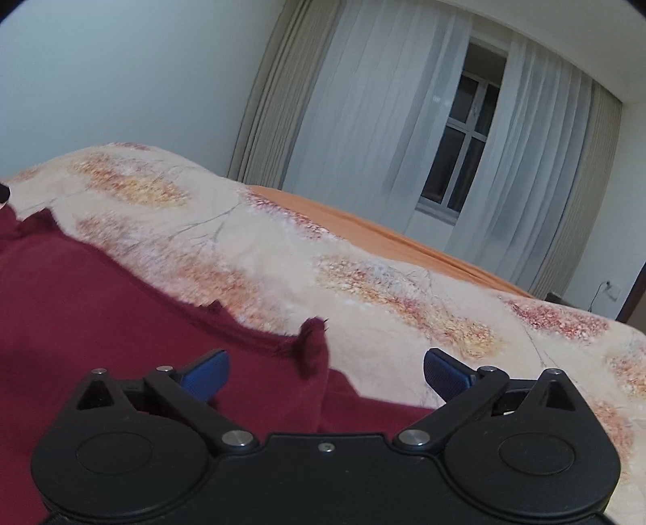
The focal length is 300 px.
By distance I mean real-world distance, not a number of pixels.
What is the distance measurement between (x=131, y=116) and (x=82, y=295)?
171.3 centimetres

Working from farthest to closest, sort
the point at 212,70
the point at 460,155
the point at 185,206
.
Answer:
1. the point at 460,155
2. the point at 212,70
3. the point at 185,206

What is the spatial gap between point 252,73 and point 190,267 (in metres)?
2.554

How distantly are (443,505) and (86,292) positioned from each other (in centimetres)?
27.6

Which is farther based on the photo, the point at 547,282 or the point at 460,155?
the point at 460,155

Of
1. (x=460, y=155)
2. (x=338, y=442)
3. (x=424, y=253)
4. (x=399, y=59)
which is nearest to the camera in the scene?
(x=338, y=442)

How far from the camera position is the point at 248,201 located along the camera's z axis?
50.9 centimetres

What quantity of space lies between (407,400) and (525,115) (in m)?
2.617

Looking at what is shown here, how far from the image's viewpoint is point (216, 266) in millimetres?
332

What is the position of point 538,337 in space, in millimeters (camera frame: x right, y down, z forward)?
(360, 101, 417)

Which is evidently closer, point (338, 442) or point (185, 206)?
point (338, 442)

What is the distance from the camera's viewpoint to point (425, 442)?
5.5cm

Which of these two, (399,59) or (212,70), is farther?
(399,59)

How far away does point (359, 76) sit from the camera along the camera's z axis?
2.068 metres

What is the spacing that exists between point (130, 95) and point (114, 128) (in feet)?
0.693

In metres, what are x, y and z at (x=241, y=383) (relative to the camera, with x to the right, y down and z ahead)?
(-0.058, 0.070, 0.188)

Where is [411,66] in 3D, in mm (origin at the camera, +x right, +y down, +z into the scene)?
(676, -1716, 1927)

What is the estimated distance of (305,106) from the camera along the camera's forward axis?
2245 mm

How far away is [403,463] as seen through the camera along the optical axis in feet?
0.160

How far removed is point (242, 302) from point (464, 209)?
2319mm

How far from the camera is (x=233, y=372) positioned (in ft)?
0.642

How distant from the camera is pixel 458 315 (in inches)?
16.22

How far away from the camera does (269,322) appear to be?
0.283 meters
